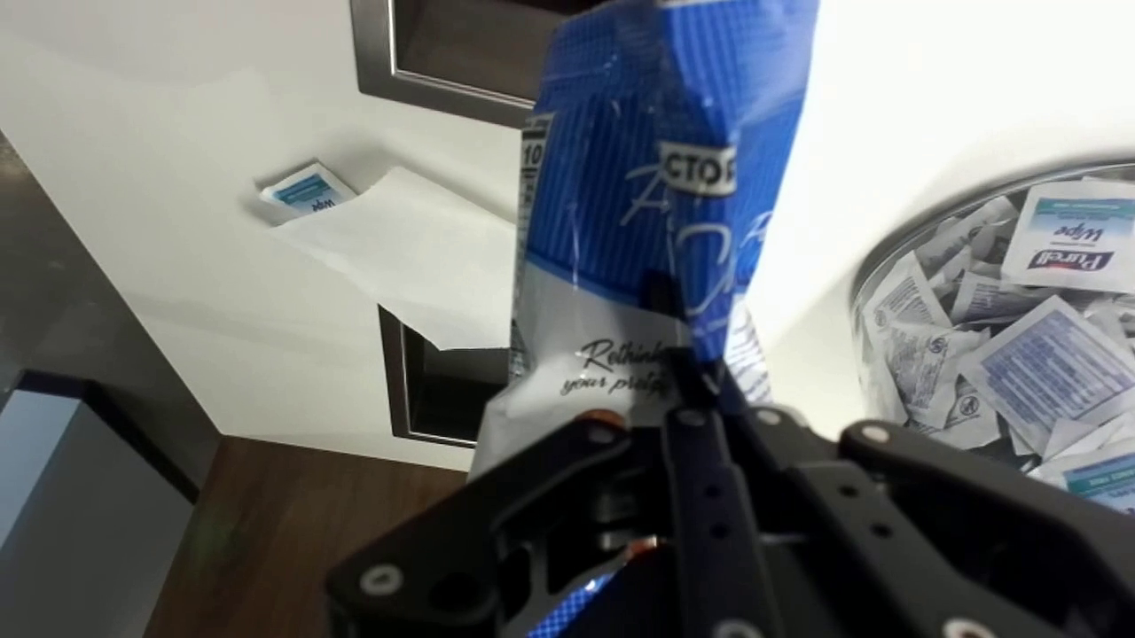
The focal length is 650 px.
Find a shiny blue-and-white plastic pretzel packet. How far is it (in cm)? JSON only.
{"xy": [660, 127], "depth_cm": 12.8}
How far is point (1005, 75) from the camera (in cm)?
28.3
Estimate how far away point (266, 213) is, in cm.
40.4
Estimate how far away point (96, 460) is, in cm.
292.9
